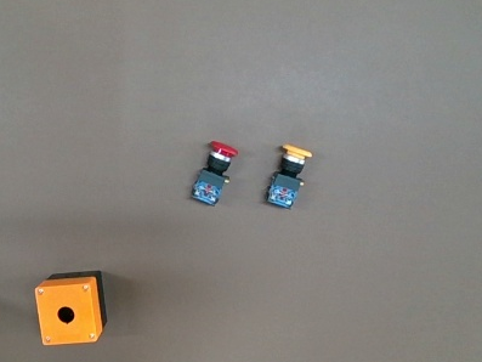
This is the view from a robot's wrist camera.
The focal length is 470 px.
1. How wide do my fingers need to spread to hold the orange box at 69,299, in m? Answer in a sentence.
The breadth of the orange box at 69,299 is about 0.084 m.
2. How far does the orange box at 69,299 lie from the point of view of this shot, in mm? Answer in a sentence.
The distance from the camera to the orange box at 69,299 is 593 mm.
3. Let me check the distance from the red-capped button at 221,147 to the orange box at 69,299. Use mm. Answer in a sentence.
The 3D distance between the red-capped button at 221,147 and the orange box at 69,299 comes to 271 mm.
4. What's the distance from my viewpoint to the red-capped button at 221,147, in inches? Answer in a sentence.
The red-capped button at 221,147 has a depth from the camera of 23.4 in.
